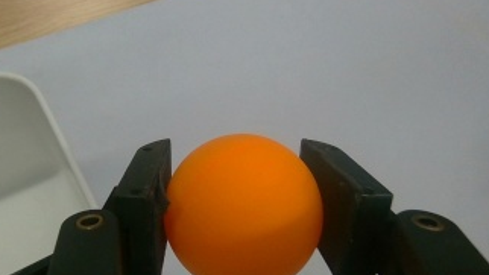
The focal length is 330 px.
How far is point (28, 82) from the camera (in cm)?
14.8
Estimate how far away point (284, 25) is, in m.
0.33
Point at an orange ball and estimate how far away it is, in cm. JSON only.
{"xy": [243, 219], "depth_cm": 8.0}
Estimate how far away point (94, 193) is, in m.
0.24
